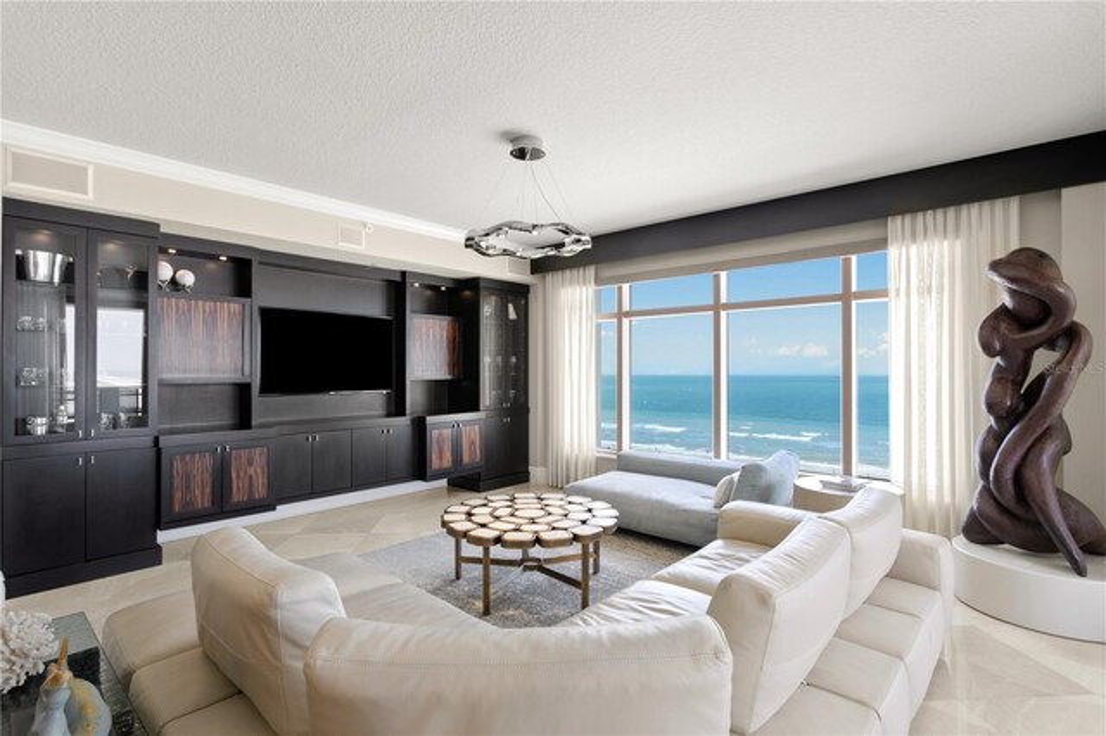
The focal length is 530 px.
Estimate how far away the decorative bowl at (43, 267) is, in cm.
341.4
